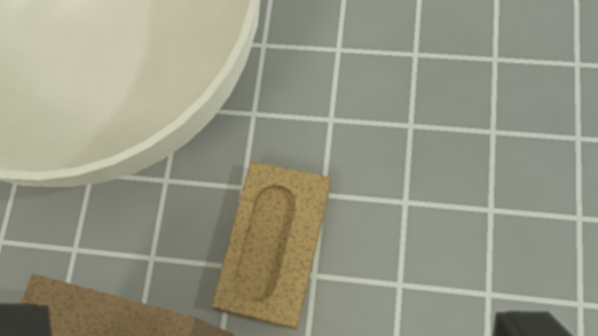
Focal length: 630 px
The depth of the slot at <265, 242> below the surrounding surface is 0.5 cm.
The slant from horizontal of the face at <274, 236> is 0 deg.
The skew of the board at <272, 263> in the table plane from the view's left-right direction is 77 deg.
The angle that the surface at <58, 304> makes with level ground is 0 deg.
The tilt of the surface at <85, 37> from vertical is 90 deg.
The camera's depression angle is 71 deg.
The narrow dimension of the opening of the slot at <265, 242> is 1.8 cm.
